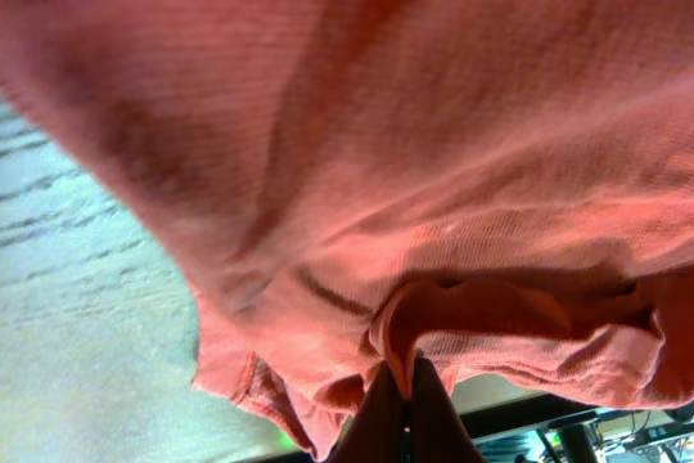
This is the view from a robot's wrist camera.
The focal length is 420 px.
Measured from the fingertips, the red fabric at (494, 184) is 50 mm away.
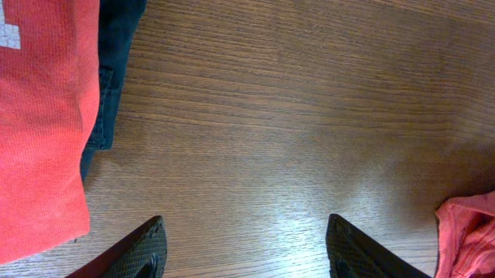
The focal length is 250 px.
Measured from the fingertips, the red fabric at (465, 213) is 331 mm away.
